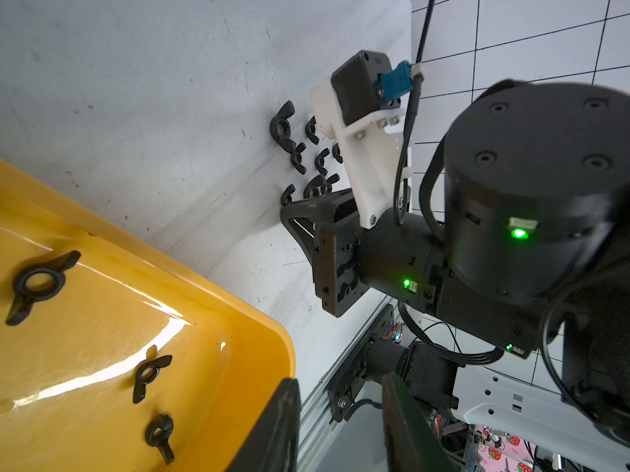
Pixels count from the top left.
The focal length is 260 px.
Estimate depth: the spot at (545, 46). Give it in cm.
37.1 cm.
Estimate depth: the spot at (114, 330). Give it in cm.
15.4 cm.
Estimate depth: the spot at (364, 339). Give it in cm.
42.9 cm.
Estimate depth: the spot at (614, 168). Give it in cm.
6.9 cm.
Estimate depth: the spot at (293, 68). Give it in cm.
24.9 cm.
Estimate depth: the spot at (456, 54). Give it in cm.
43.8 cm.
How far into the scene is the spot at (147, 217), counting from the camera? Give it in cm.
16.9 cm.
